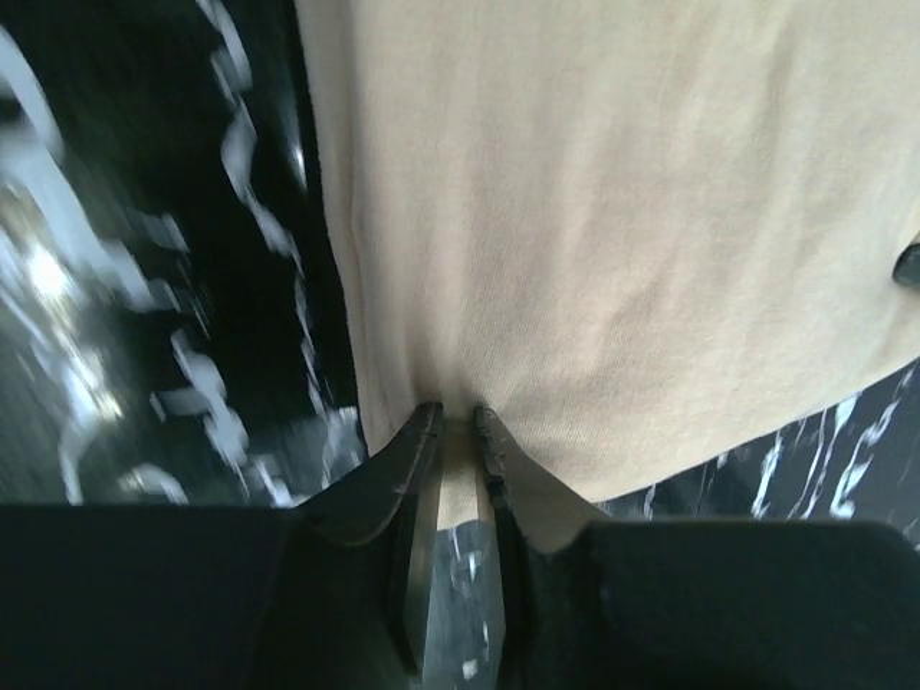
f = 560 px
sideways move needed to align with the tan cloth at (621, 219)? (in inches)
right 1.8 inches

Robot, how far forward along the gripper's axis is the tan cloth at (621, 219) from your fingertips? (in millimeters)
45 millimeters

